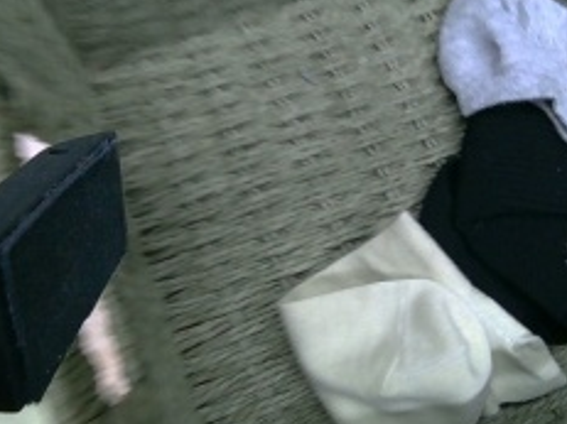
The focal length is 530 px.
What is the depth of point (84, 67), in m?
0.235
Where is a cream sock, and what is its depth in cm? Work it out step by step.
Position in the image: (406, 346)
Opposite edges: (328, 406), (485, 297)
Apparent size = √((485 − 328)² + (406 − 297)²) = 191 px
Real size ≈ 7.4 cm
Distance = focal length × real size ÷ apparent size = 530 × 7.4 ÷ 191 = 20.5 cm
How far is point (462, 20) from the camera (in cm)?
23.9
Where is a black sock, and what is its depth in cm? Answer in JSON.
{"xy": [514, 221], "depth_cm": 22.6}
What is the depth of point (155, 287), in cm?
22.3
